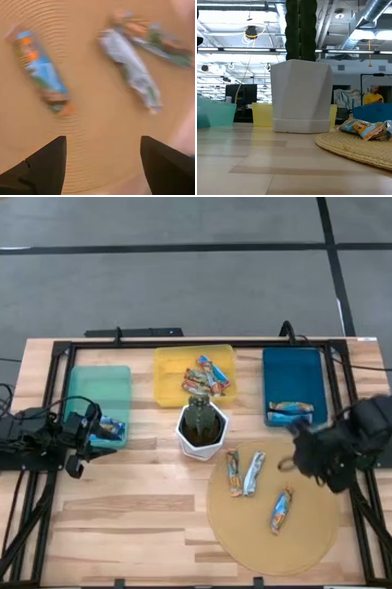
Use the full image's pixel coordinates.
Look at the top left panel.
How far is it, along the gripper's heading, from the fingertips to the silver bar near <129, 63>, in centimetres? 16.4 cm
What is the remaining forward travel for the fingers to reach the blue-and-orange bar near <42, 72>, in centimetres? 15.7 cm
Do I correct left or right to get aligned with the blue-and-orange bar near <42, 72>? left
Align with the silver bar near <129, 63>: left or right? right
